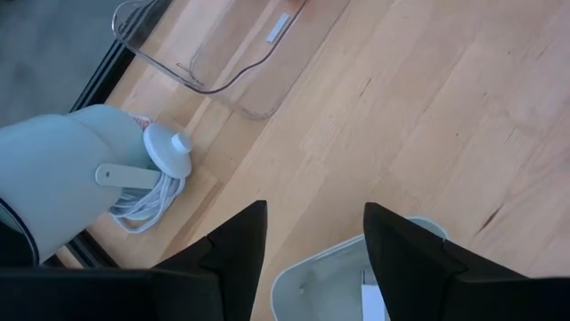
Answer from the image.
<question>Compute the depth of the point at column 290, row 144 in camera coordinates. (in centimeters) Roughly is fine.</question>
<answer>32 cm.</answer>
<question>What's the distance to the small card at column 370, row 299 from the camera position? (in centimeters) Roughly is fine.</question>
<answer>22 cm.</answer>
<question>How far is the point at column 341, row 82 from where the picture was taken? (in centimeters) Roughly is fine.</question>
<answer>32 cm.</answer>
